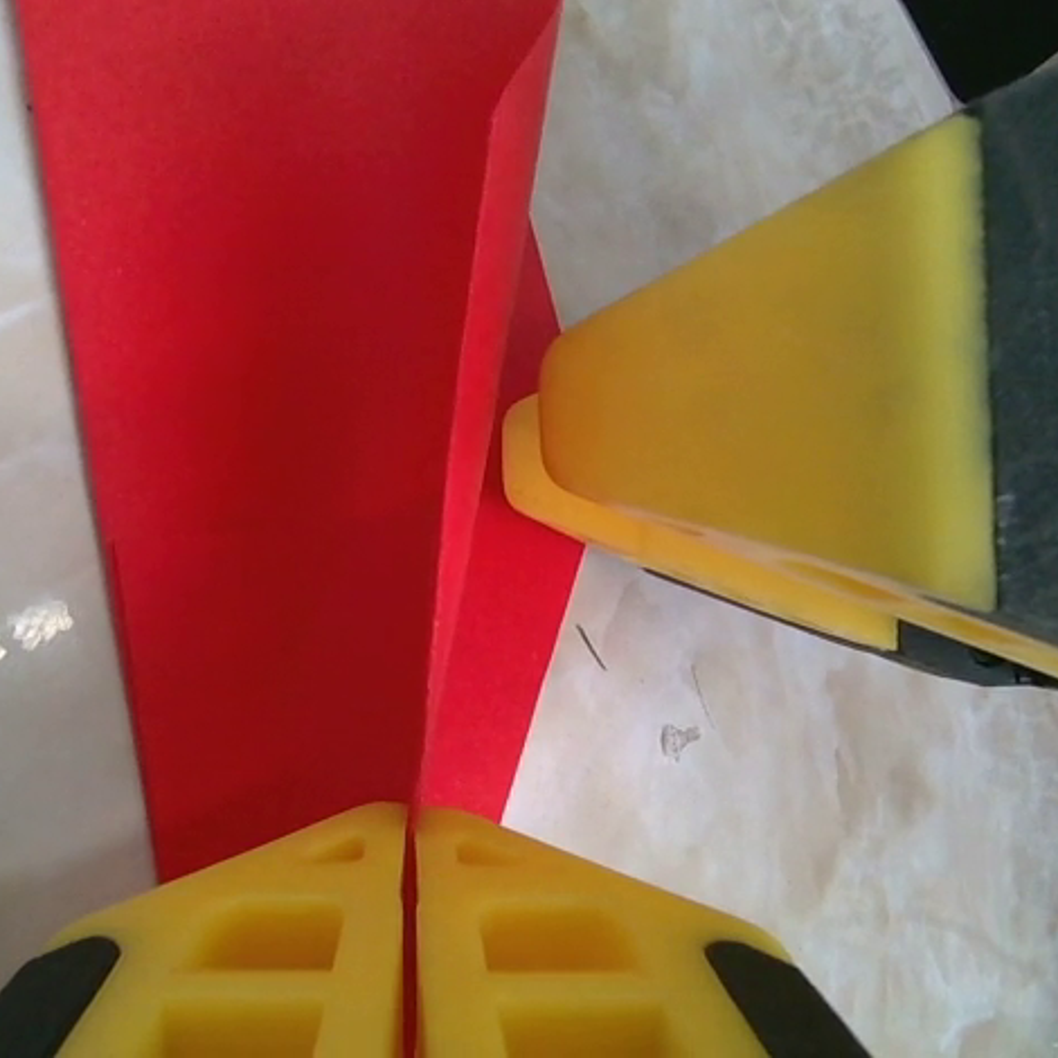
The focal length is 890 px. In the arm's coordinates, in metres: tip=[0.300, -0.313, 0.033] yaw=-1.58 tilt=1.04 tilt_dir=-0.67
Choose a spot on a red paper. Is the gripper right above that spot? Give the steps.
Red paper: at (289, 163)
Spot straight below the gripper: (303, 841)
Error right in the image ≈ -0.013 m
Error up in the image ≈ 0.085 m
Image right, in the arm's axes = (cos(yaw), sin(yaw)) = (cos(-1.58), sin(-1.58)) = (-0.009, -1.000)
Image up, in the arm's axes = (-sin(yaw), cos(yaw)) = (1.000, -0.009)
Move = error right · image right + error up · image up = -0.013 · (-0.009, -1.000) + 0.085 · (1.000, -0.009) = (0.085, 0.012) m
Target = tip + move = (0.300, -0.313) + (0.085, 0.012) = (0.385, -0.301) m
Length of the move = √(0.085² + 0.012²) = 0.086 m
Lined up (within 0.02 m)? 0.086 ≥ 0.02, so no
